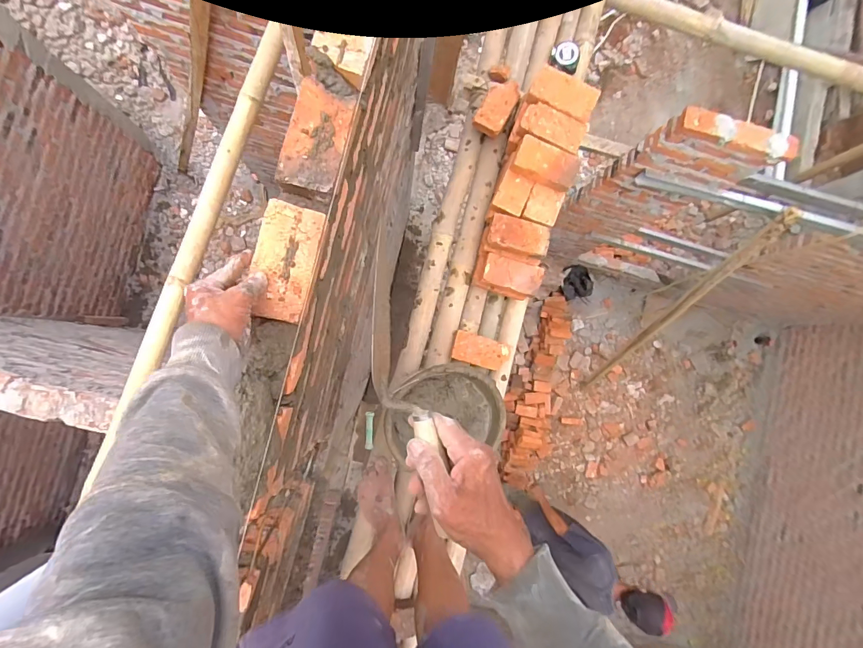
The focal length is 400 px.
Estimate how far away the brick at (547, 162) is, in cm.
101.1
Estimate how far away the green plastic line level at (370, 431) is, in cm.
88.5
